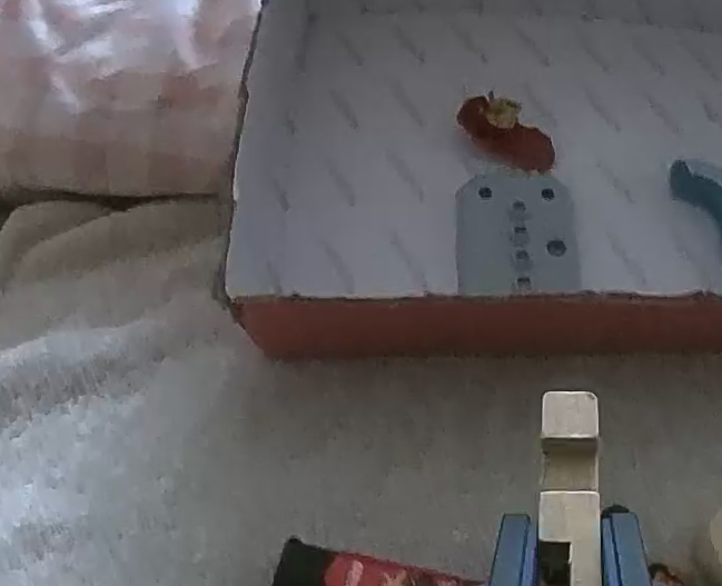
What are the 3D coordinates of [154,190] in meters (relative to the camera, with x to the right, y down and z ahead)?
(-0.095, -0.046, 0.297)

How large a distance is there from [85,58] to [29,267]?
96mm

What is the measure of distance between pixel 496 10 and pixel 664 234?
133mm

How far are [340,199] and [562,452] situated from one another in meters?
0.158

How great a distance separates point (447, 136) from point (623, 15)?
11.0 centimetres

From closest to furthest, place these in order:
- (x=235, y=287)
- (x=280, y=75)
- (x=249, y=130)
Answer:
(x=235, y=287)
(x=249, y=130)
(x=280, y=75)

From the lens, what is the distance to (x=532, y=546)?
10.6 cm

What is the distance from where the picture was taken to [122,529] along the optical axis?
19.5 centimetres

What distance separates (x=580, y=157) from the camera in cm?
25.9

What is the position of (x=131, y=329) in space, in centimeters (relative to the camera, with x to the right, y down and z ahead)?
(-9.0, 1.2, 25.3)

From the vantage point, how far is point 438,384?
0.224 meters

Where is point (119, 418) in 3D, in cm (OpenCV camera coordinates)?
(-8.6, 4.1, 22.6)

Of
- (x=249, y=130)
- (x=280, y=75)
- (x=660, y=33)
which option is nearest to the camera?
(x=249, y=130)

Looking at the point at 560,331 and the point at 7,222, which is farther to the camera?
the point at 7,222

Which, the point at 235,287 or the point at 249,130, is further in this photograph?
the point at 249,130

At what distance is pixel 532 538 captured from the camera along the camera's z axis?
0.109 meters

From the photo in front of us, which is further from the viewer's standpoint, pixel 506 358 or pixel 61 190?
pixel 61 190

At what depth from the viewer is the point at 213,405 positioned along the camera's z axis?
22.7 cm

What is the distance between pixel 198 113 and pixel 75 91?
0.064 metres

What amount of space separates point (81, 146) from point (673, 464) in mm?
272

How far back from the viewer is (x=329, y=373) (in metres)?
0.231

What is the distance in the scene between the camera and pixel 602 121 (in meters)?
0.266

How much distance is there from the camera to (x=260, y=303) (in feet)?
0.647
